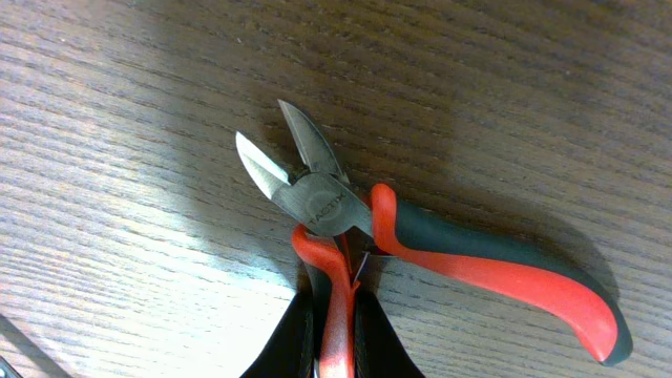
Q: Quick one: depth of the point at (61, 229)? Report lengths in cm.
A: About 8.6 centimeters.
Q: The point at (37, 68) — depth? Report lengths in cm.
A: Its depth is about 6.7 centimeters.
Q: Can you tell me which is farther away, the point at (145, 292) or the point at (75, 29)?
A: I think the point at (145, 292).
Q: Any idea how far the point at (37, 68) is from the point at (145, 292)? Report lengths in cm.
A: approx 6.1 centimeters
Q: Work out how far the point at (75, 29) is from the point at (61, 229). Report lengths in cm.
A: roughly 5.1 centimeters
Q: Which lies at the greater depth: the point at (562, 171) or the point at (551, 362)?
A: The point at (551, 362), by depth.
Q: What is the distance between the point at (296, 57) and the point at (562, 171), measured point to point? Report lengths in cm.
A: Estimated: 6.4 centimeters.
